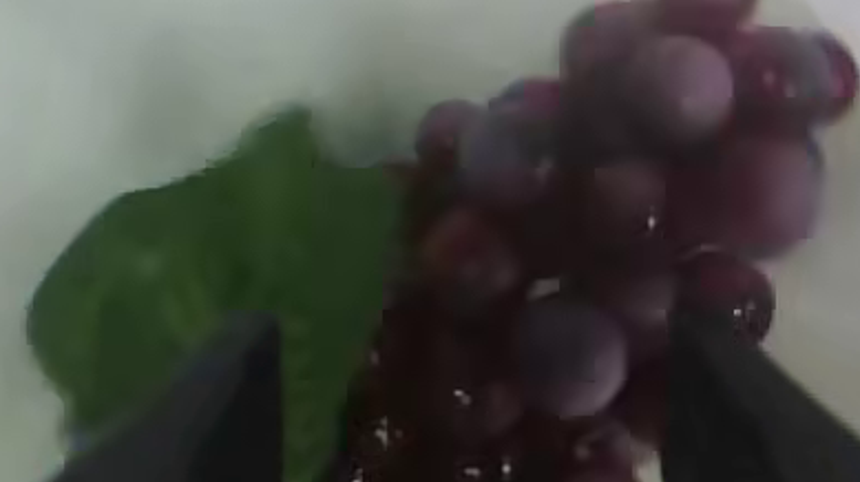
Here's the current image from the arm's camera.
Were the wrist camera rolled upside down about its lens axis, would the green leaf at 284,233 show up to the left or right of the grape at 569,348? right
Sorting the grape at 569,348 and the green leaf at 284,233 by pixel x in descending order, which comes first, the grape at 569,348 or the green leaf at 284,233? the grape
